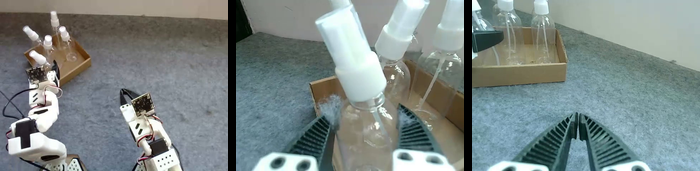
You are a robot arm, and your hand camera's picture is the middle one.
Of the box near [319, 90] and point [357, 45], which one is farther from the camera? box near [319, 90]
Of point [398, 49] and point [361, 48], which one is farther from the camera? point [398, 49]
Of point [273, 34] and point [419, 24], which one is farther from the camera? point [273, 34]
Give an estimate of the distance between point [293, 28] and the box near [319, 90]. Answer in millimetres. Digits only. 275
